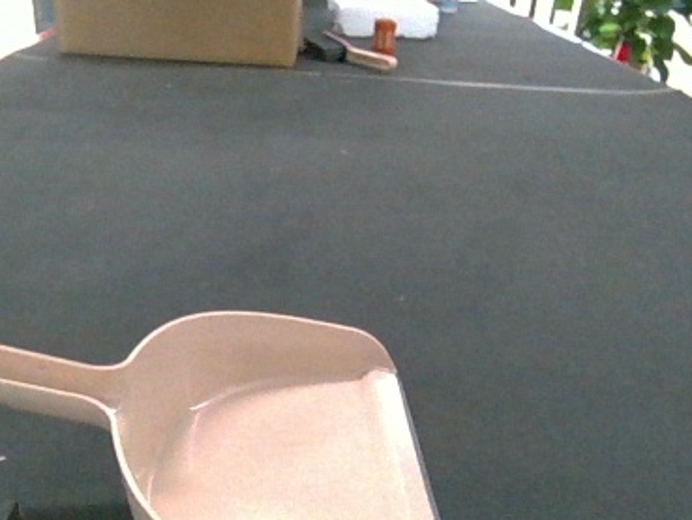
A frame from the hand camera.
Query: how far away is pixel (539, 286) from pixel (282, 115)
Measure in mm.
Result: 670 millimeters
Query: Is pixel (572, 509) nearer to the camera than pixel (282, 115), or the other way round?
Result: pixel (572, 509)
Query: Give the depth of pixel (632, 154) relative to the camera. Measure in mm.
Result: 1014 millimeters
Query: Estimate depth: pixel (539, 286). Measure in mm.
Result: 636 millimeters
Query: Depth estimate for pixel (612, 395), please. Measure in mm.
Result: 486 millimeters
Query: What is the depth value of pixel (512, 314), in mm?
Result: 589 millimeters
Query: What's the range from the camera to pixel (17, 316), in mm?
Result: 533 millimeters
